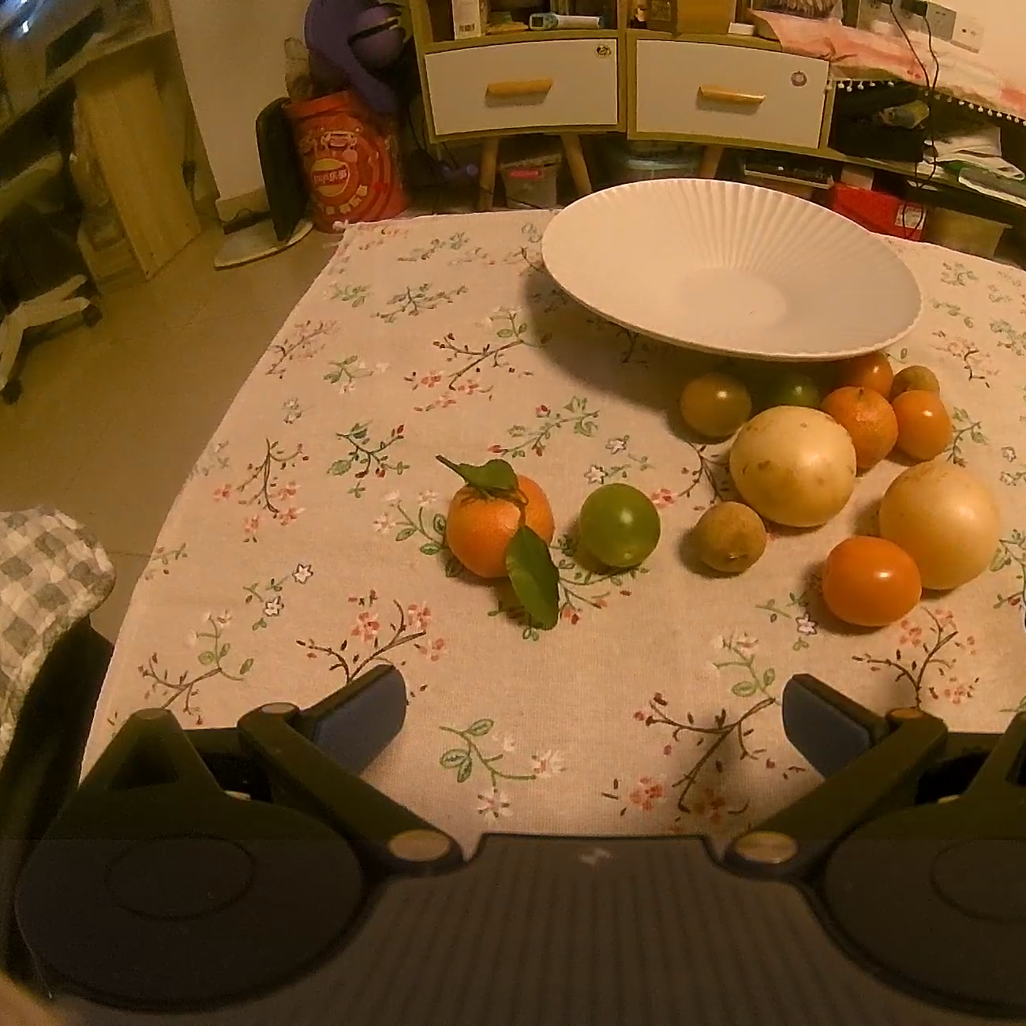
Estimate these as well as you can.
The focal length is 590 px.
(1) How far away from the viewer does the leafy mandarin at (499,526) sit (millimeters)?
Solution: approx. 195mm
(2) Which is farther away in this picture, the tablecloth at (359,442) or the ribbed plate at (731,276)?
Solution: the ribbed plate
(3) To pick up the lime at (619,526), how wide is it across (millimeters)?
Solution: approx. 30mm
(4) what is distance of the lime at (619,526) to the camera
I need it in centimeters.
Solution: approx. 20.4cm
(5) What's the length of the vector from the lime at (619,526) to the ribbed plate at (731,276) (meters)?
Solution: approx. 0.217m
